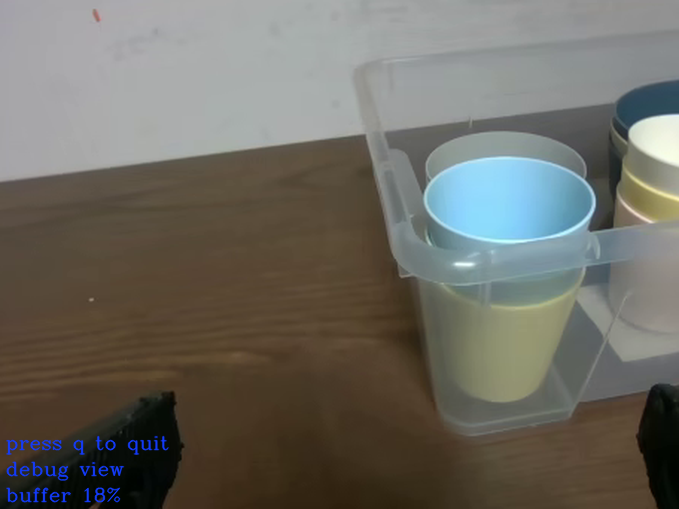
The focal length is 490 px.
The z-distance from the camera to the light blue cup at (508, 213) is 259 mm.
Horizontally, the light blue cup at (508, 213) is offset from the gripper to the right.
